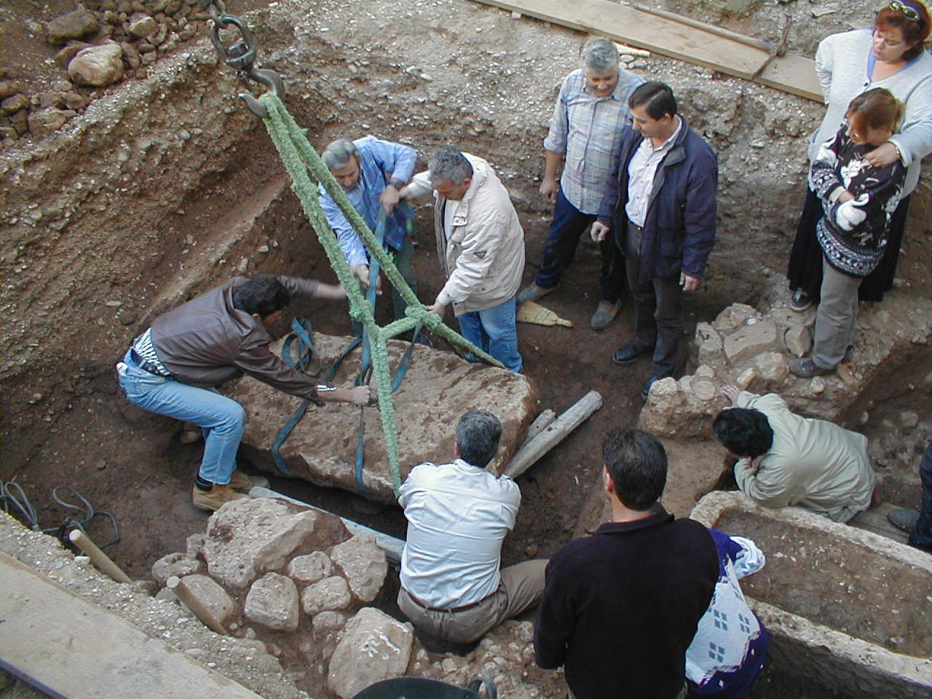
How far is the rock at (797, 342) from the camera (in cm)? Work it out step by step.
Edge pixels: (797, 326), (797, 357)
Physical size ≈ 18.7 cm
Size in pixels = 357 − 326 = 31 px
Focal length ≈ 710 px
Depth = focal length × physical size / size in pixels = 710 × 18.7 / 31 = 428.3 cm
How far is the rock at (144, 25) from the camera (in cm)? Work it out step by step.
Edge pixels: (126, 28), (159, 28)
Physical size ≈ 22.2 cm
Size in pixels = 159 − 126 = 33 px
Depth = focal length × physical size / size in pixels = 710 × 22.2 / 33 = 477.6 cm
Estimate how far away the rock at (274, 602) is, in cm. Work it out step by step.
Edge pixels: (271, 572), (271, 631)
Physical size ≈ 25.7 cm
Size in pixels = 631 − 572 = 59 px
Depth = focal length × physical size / size in pixels = 710 × 25.7 / 59 = 309.3 cm
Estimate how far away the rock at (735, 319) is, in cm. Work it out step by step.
Edge pixels: (713, 328), (754, 308)
Physical size ≈ 28.6 cm
Size in pixels = √((754 − 713)² + (328 − 308)²) = 46 px
Depth = focal length × physical size / size in pixels = 710 × 28.6 / 46 = 441.4 cm
